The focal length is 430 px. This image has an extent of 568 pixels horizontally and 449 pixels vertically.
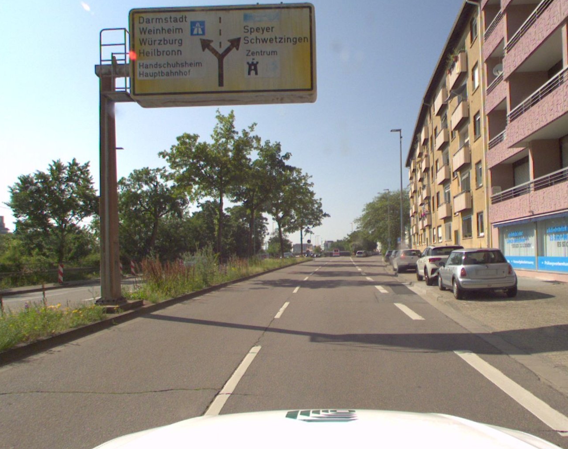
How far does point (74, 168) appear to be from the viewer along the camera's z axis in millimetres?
30768

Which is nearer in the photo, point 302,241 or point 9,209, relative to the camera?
point 9,209

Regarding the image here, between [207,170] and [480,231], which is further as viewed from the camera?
[207,170]

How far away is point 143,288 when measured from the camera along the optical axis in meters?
14.2

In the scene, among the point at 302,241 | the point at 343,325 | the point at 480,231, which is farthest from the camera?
the point at 302,241

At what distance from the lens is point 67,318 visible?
8.67m

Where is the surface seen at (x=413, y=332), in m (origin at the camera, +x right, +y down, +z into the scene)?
(2.42, 1.97, 7.65)

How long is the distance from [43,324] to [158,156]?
1606 centimetres

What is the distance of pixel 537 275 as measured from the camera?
1657cm

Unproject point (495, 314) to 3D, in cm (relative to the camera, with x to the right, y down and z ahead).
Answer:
(478, 201, 915)

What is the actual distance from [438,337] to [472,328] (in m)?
1.17

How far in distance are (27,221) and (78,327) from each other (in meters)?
27.5

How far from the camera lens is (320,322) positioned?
897 centimetres

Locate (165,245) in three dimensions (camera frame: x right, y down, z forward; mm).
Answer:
(-14217, 2612, 53044)

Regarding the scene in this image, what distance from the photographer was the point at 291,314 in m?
10.2

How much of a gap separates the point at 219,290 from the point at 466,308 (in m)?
9.94

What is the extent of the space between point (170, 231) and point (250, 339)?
48.0 metres

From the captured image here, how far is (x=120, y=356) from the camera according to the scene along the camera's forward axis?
6361 millimetres

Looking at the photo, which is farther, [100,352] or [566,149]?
[566,149]

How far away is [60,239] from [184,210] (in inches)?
742

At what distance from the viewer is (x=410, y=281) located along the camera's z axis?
737 inches

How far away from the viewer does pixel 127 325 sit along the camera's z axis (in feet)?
30.2

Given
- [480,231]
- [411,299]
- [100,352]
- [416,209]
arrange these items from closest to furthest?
[100,352], [411,299], [480,231], [416,209]
